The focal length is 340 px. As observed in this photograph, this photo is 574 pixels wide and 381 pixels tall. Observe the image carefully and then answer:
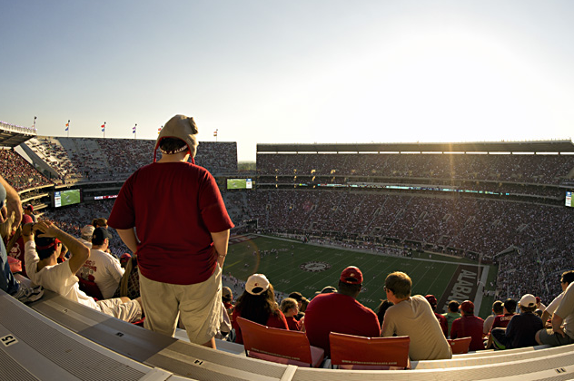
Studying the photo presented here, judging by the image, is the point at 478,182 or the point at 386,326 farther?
the point at 478,182

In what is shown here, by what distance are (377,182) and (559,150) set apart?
26.1 meters

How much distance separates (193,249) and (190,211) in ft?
1.01

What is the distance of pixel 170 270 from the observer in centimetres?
303

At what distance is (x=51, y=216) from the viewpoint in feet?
149

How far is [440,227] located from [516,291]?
17.4 metres

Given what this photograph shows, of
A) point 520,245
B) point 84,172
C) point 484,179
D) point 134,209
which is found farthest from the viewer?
point 84,172

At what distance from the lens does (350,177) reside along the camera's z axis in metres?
56.6

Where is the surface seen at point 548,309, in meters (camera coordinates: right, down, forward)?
(4.24, 1.94, 4.94)

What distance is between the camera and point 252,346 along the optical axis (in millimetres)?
3408

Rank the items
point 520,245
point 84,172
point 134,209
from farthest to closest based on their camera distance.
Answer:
1. point 84,172
2. point 520,245
3. point 134,209

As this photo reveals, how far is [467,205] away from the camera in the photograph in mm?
41716

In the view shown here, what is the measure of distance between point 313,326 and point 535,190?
145 feet

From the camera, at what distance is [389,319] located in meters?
3.47

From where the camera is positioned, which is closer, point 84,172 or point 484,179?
point 484,179

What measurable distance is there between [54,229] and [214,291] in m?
1.98

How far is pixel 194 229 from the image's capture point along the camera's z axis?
295 cm

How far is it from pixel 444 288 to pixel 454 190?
914 inches

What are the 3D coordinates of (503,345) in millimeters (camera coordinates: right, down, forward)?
(3638, 2580, 5257)

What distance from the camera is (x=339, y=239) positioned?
4351cm

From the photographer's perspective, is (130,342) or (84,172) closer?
(130,342)

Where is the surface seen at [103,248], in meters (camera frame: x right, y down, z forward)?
(-2.82, 0.90, 6.20)

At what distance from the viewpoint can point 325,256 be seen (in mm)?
37001
